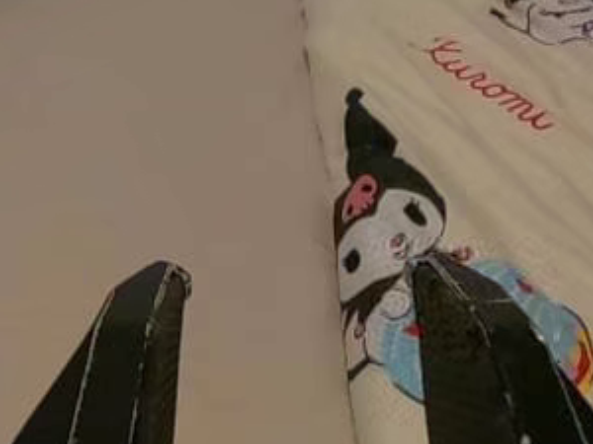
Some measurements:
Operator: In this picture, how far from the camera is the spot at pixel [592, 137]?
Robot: 653 millimetres.
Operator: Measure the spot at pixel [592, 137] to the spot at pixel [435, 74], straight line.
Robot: 136 millimetres.
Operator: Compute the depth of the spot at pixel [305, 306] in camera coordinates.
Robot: 555 millimetres.
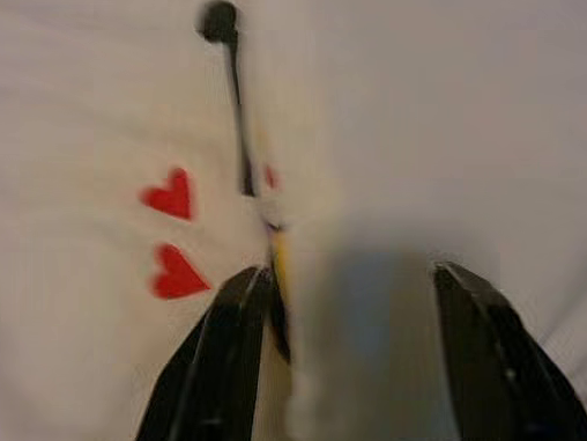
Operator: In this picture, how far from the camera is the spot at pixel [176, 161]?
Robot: 197 millimetres.
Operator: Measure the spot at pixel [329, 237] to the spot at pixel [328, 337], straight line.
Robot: 23 millimetres.
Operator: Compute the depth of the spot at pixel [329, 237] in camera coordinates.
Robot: 113 millimetres.
